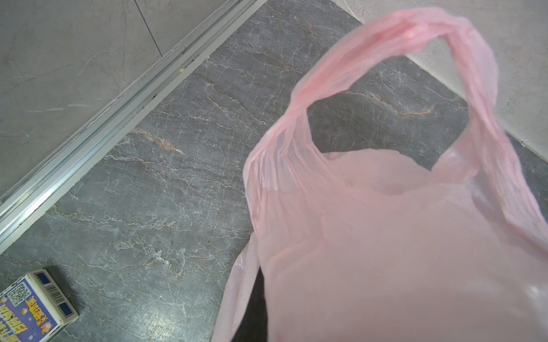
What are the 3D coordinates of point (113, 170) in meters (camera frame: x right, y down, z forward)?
(-0.195, 0.009, 0.233)

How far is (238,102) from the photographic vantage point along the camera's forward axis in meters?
0.281

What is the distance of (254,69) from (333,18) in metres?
0.190

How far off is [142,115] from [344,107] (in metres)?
0.294

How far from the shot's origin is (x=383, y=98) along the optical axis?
0.325 m

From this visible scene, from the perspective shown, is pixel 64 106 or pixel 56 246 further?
pixel 64 106

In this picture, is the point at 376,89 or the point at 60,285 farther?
the point at 376,89

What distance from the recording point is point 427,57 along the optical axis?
1.191 feet

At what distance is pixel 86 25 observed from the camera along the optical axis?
0.724ft

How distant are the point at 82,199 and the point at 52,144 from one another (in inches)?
4.59

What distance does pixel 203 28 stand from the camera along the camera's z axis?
35.1 cm

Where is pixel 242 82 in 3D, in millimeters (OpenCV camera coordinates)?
(-48, -113, 291)

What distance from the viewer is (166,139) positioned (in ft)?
0.828

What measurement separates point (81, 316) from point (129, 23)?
0.328 m

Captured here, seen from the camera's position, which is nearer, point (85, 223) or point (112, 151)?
point (85, 223)

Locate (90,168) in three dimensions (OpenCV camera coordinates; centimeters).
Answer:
(-22.1, 0.6, 23.0)

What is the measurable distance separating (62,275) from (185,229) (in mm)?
125

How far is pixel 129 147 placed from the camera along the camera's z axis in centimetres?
24.3

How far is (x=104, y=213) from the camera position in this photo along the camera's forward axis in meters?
0.221

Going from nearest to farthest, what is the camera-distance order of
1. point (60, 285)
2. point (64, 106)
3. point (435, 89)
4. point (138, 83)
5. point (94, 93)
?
1. point (60, 285)
2. point (64, 106)
3. point (94, 93)
4. point (138, 83)
5. point (435, 89)

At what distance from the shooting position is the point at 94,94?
27.5cm

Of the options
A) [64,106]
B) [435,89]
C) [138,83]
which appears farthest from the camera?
[435,89]

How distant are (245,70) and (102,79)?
0.661 ft
